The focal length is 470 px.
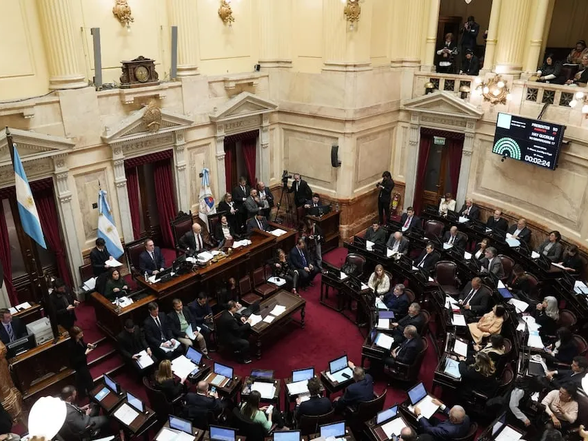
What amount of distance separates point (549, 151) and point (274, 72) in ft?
24.2

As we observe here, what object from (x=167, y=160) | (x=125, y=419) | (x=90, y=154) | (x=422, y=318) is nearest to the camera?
(x=125, y=419)

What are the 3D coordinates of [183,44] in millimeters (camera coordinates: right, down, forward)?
(-2622, -4159, 11122)

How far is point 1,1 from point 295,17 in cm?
723

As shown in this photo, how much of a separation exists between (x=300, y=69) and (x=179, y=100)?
374cm

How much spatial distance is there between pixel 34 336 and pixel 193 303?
2.69m

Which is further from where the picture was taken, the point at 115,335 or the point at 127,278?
the point at 127,278

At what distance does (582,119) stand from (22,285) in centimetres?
1221

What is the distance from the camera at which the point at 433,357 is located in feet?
29.1

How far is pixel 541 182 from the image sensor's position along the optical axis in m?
11.6

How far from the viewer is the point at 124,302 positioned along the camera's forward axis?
873 cm

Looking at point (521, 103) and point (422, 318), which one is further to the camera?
point (521, 103)

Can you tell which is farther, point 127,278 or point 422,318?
point 127,278

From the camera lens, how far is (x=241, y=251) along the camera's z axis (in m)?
10.6

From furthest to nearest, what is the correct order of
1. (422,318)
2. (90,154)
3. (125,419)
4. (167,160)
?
1. (167,160)
2. (90,154)
3. (422,318)
4. (125,419)

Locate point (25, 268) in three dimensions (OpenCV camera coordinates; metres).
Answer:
(-5.49, 0.98, 9.55)

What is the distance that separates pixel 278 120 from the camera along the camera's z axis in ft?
46.2

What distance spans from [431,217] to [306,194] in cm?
350

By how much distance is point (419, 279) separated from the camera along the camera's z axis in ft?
32.8

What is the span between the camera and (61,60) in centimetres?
900

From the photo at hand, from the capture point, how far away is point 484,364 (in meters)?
6.97

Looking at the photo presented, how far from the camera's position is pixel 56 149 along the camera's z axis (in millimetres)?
9098

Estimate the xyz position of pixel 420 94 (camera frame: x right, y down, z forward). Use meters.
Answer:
(3.65, -3.62, 13.69)
